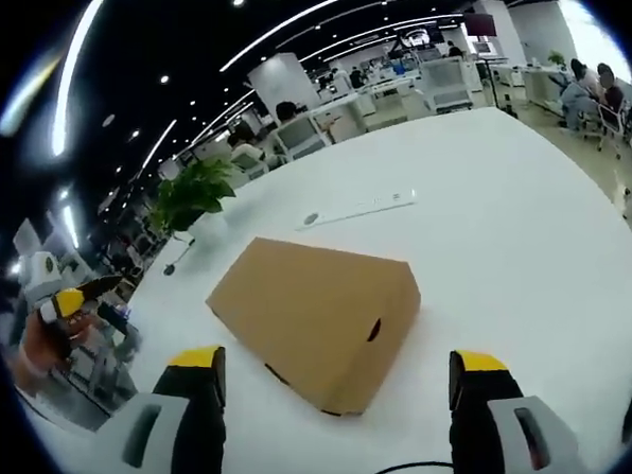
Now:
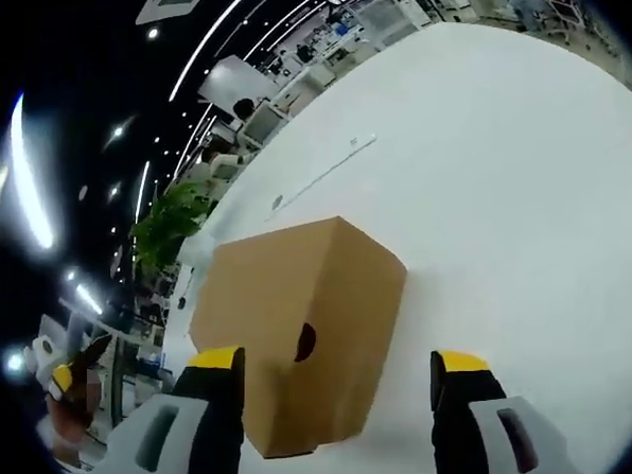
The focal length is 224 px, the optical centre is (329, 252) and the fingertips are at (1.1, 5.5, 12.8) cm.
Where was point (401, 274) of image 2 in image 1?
[418, 307]
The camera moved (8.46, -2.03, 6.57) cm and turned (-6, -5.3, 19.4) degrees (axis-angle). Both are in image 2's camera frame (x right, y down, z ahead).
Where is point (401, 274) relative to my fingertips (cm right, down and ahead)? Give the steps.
In image 1: (418, 307)
Lens distortion: too large to triangulate
Depth by eye ≈ 17.9 cm
Right of the camera ≈ 6.0 cm
Down from the camera ≈ 1.8 cm
Offset = (right, down, depth) − fingertips = (6.0, 1.8, 17.9) − (1.1, 5.5, 12.8) = (4.9, -3.7, 5.1) cm
Between the fingers? no
